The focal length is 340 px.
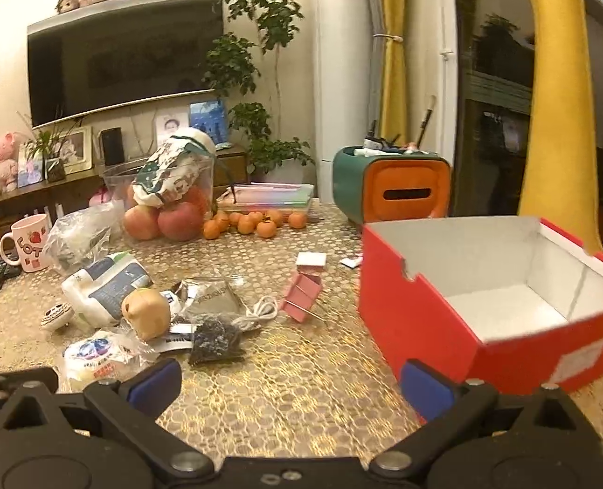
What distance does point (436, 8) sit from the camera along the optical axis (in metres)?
1.29

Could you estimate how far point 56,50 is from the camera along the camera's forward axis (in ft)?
4.57

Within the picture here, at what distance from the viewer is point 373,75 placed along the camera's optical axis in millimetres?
1562

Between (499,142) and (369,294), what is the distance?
1915 millimetres

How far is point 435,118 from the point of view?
1536mm

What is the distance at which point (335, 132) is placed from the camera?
174.4cm

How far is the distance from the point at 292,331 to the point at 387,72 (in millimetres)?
1502

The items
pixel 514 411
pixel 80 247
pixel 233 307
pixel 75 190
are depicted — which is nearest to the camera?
pixel 514 411

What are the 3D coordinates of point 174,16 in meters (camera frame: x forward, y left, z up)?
(1.528, 0.684, 1.293)

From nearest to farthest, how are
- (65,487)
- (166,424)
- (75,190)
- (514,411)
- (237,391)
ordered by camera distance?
(65,487) → (514,411) → (166,424) → (237,391) → (75,190)

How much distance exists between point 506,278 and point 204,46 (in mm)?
1864

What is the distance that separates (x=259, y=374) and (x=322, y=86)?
5.537 ft

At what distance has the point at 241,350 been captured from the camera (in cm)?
32.5

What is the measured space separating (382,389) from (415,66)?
5.389 feet

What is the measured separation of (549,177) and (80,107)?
2.13 m

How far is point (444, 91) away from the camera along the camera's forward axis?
1449mm

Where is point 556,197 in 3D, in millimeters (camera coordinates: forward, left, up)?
(493, -453, 97)

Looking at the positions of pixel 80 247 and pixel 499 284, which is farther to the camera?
pixel 80 247

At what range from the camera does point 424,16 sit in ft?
4.41

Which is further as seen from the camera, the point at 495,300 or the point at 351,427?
the point at 495,300

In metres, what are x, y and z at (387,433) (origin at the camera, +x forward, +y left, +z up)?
(0.239, -0.069, -0.148)

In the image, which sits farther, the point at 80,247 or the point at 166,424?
the point at 80,247

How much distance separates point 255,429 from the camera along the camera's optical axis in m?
0.25
